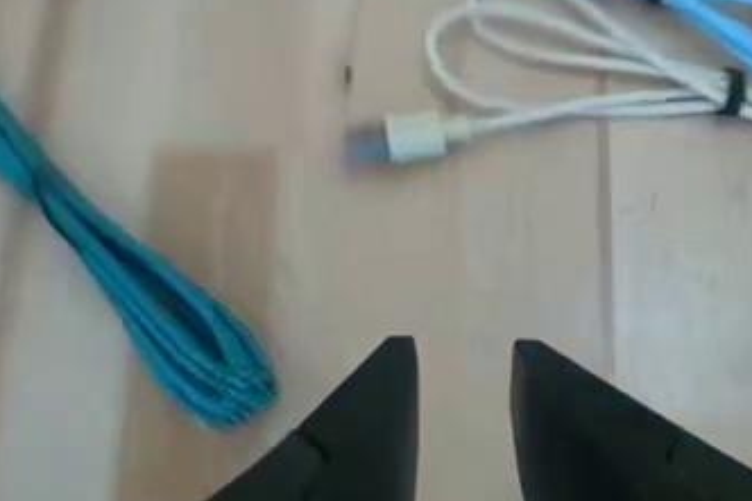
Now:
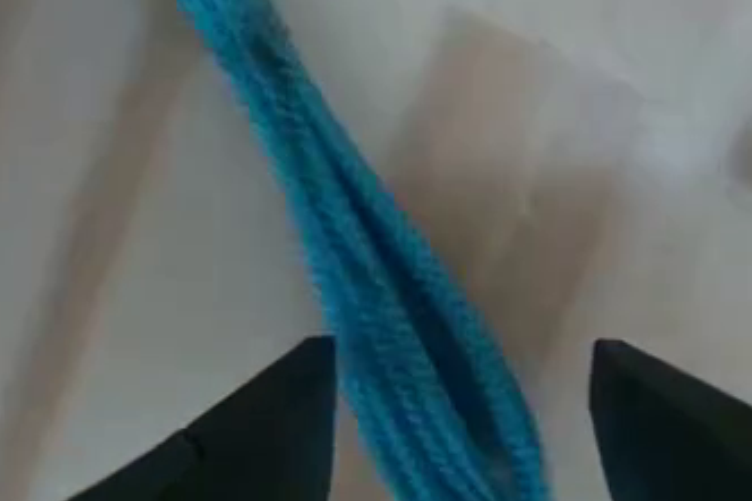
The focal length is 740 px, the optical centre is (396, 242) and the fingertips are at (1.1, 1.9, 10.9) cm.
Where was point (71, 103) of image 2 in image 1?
out of view
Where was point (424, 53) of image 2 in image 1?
[147, 168]
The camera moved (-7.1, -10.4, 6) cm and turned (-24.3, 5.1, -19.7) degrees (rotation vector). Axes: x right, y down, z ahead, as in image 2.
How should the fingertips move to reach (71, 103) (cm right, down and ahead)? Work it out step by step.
In image 1: out of view, so can't triangulate
Depth ≈ 12.3 cm
Right of the camera = (x - centre x) · depth / focal length = (71 - 396) · 12.3 / 740 = -5.4 cm
Down from the camera = (y - centre y) · depth / focal length = (103 - 242) · 12.3 / 740 = -2.3 cm
From the fingertips = (right, down, depth) - fingertips = (-5.4, -2.3, 12.3) - (1.1, 1.9, 10.9) = (-6.5, -4.2, 1.4) cm
Is that point where the fingertips would close? no
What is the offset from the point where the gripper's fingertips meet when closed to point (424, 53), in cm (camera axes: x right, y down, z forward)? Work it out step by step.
In image 1: (147, 168)
Lens distortion: small
Without the rotation = (147, 168) rotated by (24.3, -5.1, 19.7) degrees = (129, -307)
Shift in y = -307 - 53 = -360 px
Pixels from centre = -307 - 242 = -549 px
Depth = (focal length · move down - pixels from centre · move ahead) / shift = (740 · (-10.4) - (-549) · 6) / (-360) = (-7696 - (-3294)) / (-360) = -4402 / (-360) = 12.2 cm
Right of the camera = (x - centre x) · depth / focal length = (424 - 396) · 12.2 / 740 = 0.5 cm
Down from the camera = (y - centre y) · depth / focal length = (53 - 242) · 12.2 / 740 = -3.1 cm
From the fingertips = (right, down, depth) - fingertips = (0.5, -3.1, 12.2) - (1.1, 1.9, 10.9) = (-0.6, -5.0, 1.3) cm
Is that point where the fingertips would close? no
